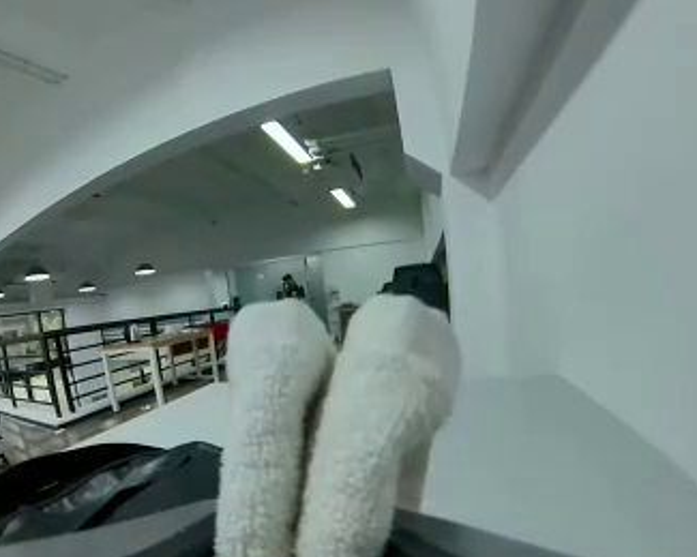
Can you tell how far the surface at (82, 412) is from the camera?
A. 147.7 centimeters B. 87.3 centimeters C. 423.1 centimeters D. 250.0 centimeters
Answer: D.
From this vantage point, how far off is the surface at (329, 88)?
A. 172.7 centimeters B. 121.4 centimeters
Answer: A.
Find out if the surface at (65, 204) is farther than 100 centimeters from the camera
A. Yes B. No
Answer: A.
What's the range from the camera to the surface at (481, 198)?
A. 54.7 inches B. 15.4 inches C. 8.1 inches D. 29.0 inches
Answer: A.
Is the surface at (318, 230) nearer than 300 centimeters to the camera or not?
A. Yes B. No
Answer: B.
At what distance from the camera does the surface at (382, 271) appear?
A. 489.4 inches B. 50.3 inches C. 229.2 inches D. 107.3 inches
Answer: C.
